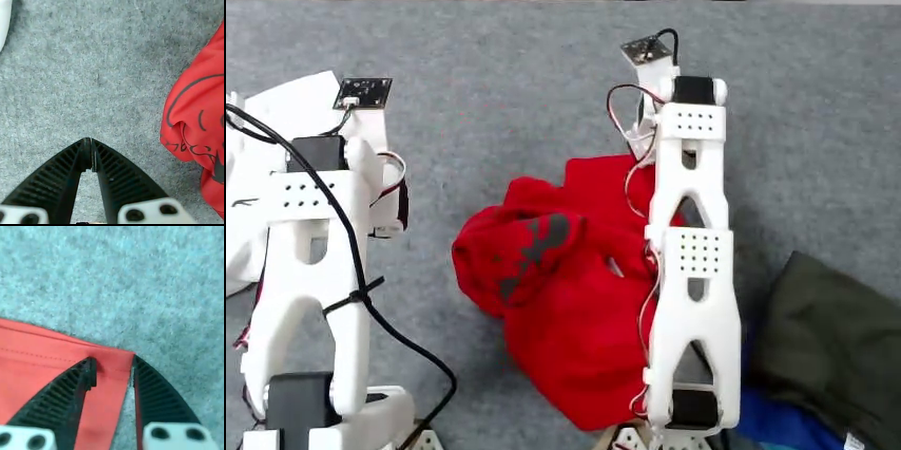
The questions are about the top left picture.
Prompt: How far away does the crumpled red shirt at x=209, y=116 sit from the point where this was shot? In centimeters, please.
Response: 14.9 cm.

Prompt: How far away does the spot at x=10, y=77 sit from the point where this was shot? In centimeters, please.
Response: 19.6 cm.

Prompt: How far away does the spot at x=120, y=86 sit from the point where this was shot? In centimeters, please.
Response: 20.3 cm.

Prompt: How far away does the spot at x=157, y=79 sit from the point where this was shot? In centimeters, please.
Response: 20.3 cm.

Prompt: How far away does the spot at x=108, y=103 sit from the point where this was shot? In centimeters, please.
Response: 20.8 cm.

